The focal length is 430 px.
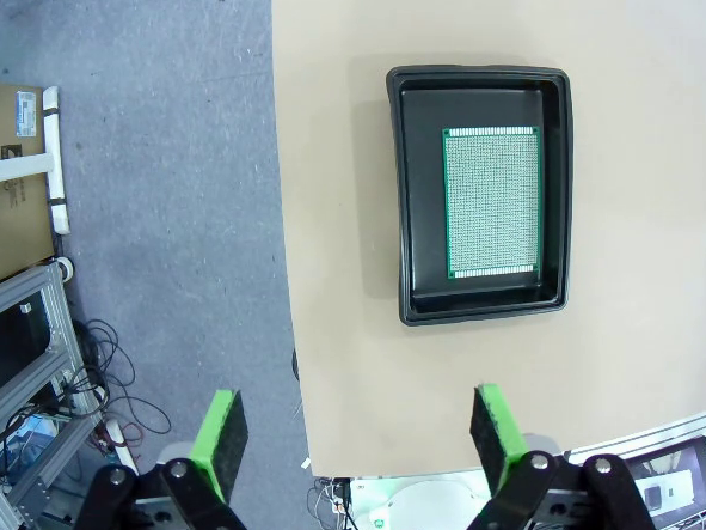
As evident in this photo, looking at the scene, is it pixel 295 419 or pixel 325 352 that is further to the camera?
pixel 295 419

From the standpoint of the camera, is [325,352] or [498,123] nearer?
[498,123]

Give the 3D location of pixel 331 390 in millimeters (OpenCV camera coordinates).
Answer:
(-20, 113, 378)

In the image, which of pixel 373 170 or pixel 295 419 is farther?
pixel 295 419

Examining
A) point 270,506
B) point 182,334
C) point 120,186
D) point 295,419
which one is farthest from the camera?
point 270,506

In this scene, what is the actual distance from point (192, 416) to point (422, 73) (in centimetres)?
149.7

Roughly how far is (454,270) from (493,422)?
9.37 inches

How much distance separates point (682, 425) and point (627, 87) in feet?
2.06

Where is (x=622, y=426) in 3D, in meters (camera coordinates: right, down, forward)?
(0.306, 0.184, 0.397)

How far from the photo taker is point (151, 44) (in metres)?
1.07

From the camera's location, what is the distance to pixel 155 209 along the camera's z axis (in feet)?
4.00

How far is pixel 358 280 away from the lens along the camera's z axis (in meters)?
0.35

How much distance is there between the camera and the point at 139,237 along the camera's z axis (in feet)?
4.08

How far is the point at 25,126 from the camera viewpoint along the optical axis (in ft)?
3.41

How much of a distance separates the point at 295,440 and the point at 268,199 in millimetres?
862

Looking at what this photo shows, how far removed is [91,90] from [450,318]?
52.35 inches

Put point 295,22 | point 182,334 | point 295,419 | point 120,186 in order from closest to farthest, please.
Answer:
point 295,22 < point 120,186 < point 182,334 < point 295,419

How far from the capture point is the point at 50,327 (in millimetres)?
1161

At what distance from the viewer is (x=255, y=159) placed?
1173mm

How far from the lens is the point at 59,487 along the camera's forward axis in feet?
5.21

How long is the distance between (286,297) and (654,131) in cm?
111.7

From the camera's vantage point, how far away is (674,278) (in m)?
0.35

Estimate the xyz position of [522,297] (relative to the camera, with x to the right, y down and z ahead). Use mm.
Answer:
(139, 26, 333)
